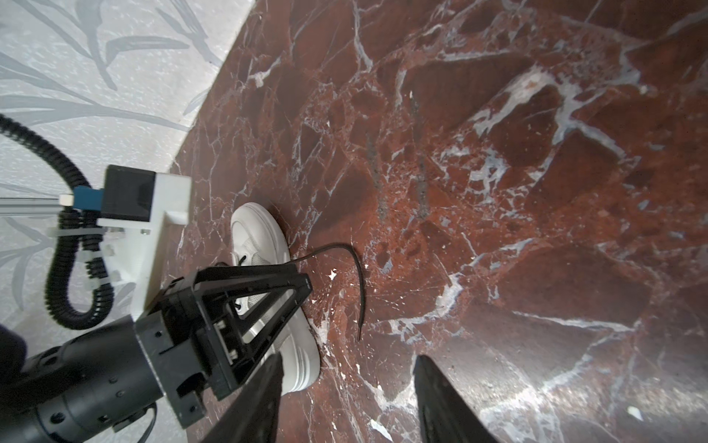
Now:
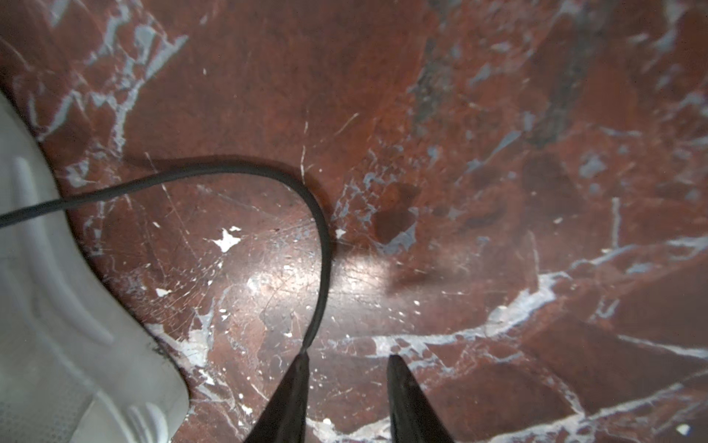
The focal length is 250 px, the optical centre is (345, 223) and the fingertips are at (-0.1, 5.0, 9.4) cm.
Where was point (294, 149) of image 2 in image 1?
[349, 236]
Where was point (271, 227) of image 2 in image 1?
[345, 267]
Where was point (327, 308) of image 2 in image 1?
[367, 304]
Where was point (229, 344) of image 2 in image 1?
[334, 328]
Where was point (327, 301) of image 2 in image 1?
[366, 299]
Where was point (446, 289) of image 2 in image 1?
[411, 288]
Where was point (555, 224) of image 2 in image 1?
[443, 248]
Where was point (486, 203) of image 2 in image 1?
[412, 244]
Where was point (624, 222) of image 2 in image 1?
[473, 243]
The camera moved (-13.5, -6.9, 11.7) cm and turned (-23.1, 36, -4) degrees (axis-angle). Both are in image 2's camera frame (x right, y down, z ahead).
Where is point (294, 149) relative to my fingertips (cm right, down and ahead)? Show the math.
Same point in image 1: (349, 236)
Lens distortion: small
With the camera's turn undone = (349, 236) rotated by (23.1, -36, 4) degrees = (163, 111)
Parallax in x = 163 - 294 = -131 px
Pixels from centre = 163 - 345 = -182 px
Depth = (focal length * move right - pixels from centre * move ahead) / parallax = (250 * (-13.5) - (-182) * 11.7) / (-131) = (-3375 - (-2129.4)) / (-131) = -1245.6 / (-131) = 9.5 cm
Right of the camera ~ -1.9 cm
Down from the camera ~ -2.6 cm
Offset = (right, down, depth) - fingertips = (-1.9, -2.6, 9.5) - (-0.1, 5.0, 9.4) = (-1.8, -7.6, 0.1) cm
Would closing now pinch that exact spot? no
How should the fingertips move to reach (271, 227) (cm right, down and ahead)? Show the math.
Same point in image 1: (345, 267)
Lens distortion: small
With the camera's turn undone = (345, 267) rotated by (23.1, -36, 4) degrees = (159, 152)
Parallax in x = 159 - 271 = -112 px
Pixels from centre = 159 - 345 = -186 px
Depth = (focal length * move right - pixels from centre * move ahead) / parallax = (250 * (-13.5) - (-186) * 11.7) / (-112) = (-3375 - (-2176.2)) / (-112) = -1198.8 / (-112) = 10.7 cm
Right of the camera = (x - centre x) * depth / focal length = (271 - 345) * 10.7 / 250 = -3.2 cm
Down from the camera = (y - centre y) * depth / focal length = (227 - 223) * 10.7 / 250 = 0.2 cm
Offset = (right, down, depth) - fingertips = (-3.2, 0.2, 10.7) - (-0.1, 5.0, 9.4) = (-3.1, -4.8, 1.3) cm
Would closing now pinch that exact spot? no
